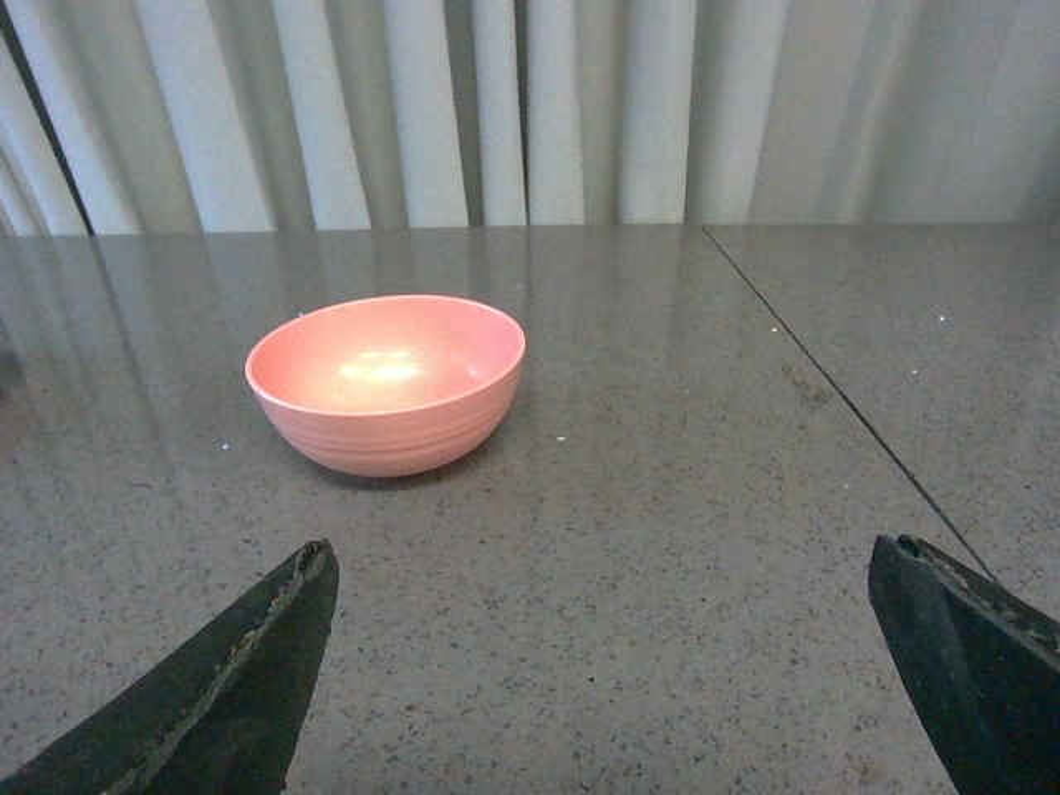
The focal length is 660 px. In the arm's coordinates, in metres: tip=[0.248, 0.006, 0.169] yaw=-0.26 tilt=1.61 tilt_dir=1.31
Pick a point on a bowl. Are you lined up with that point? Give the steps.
Bowl: at (385, 388)
Going straight down, the gripper lands: below the picture
Gap right in the picture ≈ -0.096 m
Gap up in the picture ≈ 0.262 m
Picture right, in the arm's axes = (cos(yaw), sin(yaw)) = (cos(-0.26), sin(-0.26)) = (0.966, -0.257)
Picture up, in the arm's axes = (-sin(yaw), cos(yaw)) = (0.257, 0.966)
Move = gap right × picture right + gap up × picture up = -0.096 × (0.966, -0.257) + 0.262 × (0.257, 0.966) = (-0.025, 0.278) m
Target = tip + move = (0.248, 0.006) + (-0.025, 0.278) = (0.223, 0.284) m
Length of the move = √((-0.025)² + 0.278²) = 0.279 m
Lined up (within 0.02 m)? 0.279 ≥ 0.02, so no
